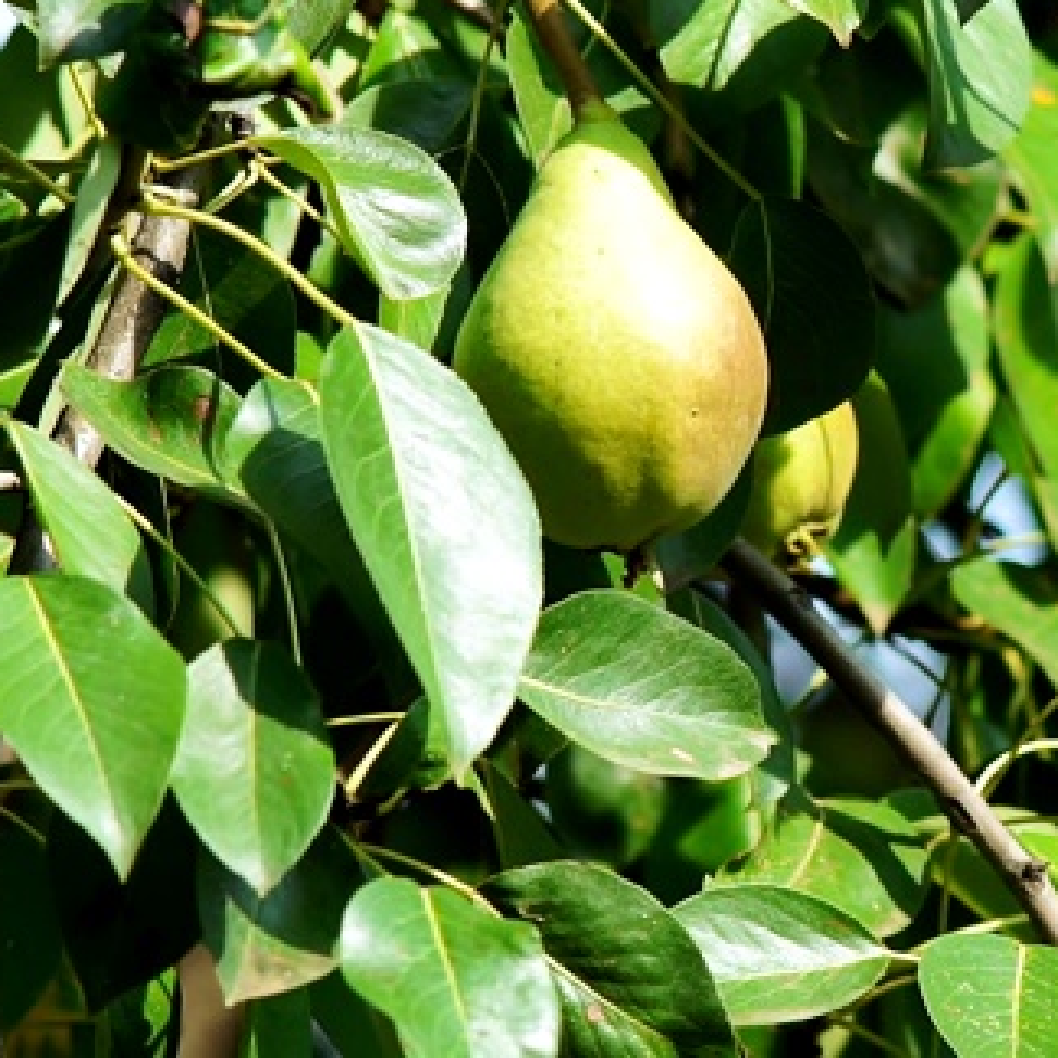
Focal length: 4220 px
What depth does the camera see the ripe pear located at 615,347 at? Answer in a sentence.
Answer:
It's 87.4 centimetres away.
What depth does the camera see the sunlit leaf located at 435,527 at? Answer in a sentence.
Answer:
It's 78.0 centimetres away.
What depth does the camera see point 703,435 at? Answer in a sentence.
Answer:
It's 88.5 centimetres away.
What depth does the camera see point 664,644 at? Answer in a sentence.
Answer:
It's 86.9 centimetres away.
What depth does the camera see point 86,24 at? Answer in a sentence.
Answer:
It's 78.4 centimetres away.
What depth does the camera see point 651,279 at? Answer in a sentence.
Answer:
It's 88.6 centimetres away.
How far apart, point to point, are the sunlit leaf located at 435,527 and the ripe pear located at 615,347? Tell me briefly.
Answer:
~10.4 centimetres
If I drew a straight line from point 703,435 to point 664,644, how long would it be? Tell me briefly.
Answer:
About 4.7 centimetres.
